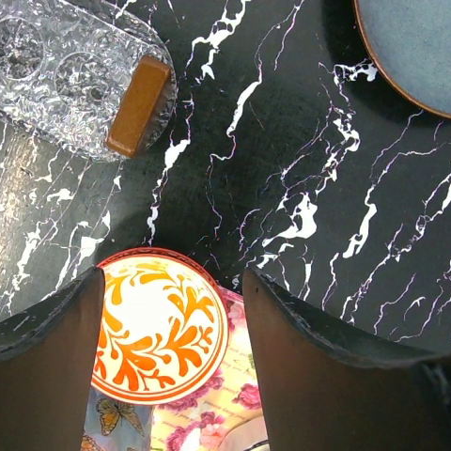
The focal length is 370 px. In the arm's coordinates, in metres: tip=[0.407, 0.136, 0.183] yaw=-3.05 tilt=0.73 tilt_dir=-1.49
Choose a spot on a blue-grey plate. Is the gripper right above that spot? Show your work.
Blue-grey plate: pixel (421, 41)
Spot straight below the gripper: (175, 223)
Error right in the picture ~ 0.192 m
Error up in the picture ~ 0.143 m
Picture right, in the arm's axes = (cos(yaw), sin(yaw)) = (cos(-3.05), sin(-3.05)) = (-0.996, -0.091)
Picture up, in the arm's axes = (-sin(yaw), cos(yaw)) = (0.091, -0.996)
Move = error right * picture right + error up * picture up = 0.192 * (-0.996, -0.091) + 0.143 * (0.091, -0.996) = (-0.178, -0.160) m
New position = tip + move = (0.407, 0.136) + (-0.178, -0.160) = (0.229, -0.024) m
Length of the move = sqrt((-0.178)**2 + (-0.160)**2) = 0.239 m
Lined up (within 0.02 m)? 0.239 >= 0.02, so no
